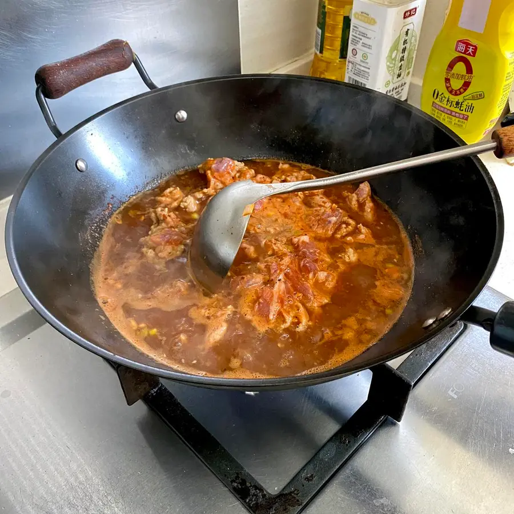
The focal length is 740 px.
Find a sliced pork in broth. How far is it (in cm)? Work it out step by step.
Location: (270, 283)
Edge pixels: (94, 278), (412, 272)
Size in the image = √((412 − 94)² + (278 − 272)²) = 318 px
Real size ≈ 26.0 cm
Depth = focal length × real size ÷ size in the image = 740 × 26.0 ÷ 318 = 60.5 cm
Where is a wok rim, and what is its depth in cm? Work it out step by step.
Location: (248, 382)
Edge pixels: (8, 262), (498, 255)
Size in the image = √((498 − 8)² + (262 − 255)²) = 490 px
Real size ≈ 31.1 cm
Depth = focal length × real size ÷ size in the image = 740 × 31.1 ÷ 490 = 47.0 cm
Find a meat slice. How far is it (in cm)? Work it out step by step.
Location: (224, 172)
Edge pixels: (200, 172), (253, 171)
Size in the image = √((253 − 200)² + (172 − 171)²) = 53 px
Real size ≈ 5.0 cm
Depth = focal length × real size ÷ size in the image = 740 × 5.0 ÷ 53 = 69.8 cm
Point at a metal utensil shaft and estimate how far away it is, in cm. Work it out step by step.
Location: (385, 168)
Edge pixels: (266, 194), (496, 144)
Size in the image = √((496 − 266)² + (194 − 144)²) = 235 px
Real size ≈ 18.4 cm
Depth = focal length × real size ÷ size in the image = 740 × 18.4 ÷ 235 = 57.9 cm
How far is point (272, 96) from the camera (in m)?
0.70
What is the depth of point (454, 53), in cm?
69.3
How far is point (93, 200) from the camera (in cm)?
65.0
